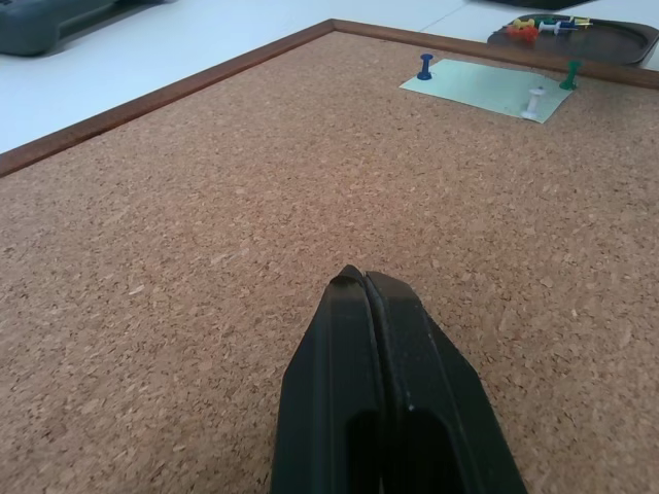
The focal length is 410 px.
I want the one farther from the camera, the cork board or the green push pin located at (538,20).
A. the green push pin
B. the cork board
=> A. the green push pin
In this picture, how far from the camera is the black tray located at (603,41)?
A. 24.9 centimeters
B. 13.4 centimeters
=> A. 24.9 centimeters
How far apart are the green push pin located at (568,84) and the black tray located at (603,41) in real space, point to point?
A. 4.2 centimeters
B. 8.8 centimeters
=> B. 8.8 centimeters
